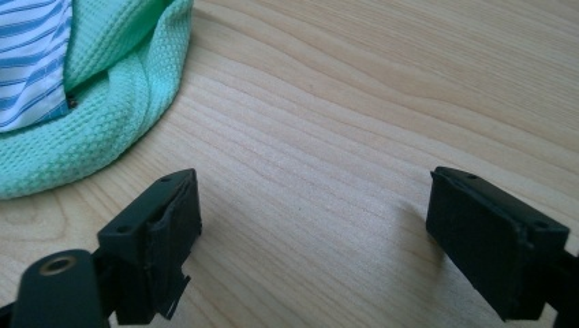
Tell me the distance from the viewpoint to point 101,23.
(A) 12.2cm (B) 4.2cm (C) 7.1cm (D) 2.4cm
(A) 12.2cm
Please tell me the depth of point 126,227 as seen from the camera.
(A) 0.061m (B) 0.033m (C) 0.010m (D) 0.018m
(A) 0.061m
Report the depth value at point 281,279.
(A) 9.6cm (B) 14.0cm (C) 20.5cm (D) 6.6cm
(A) 9.6cm
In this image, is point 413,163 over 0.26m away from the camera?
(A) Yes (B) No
(B) No
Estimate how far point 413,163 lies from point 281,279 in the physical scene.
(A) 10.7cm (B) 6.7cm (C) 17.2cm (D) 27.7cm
(B) 6.7cm
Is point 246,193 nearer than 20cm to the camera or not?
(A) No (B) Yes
(B) Yes
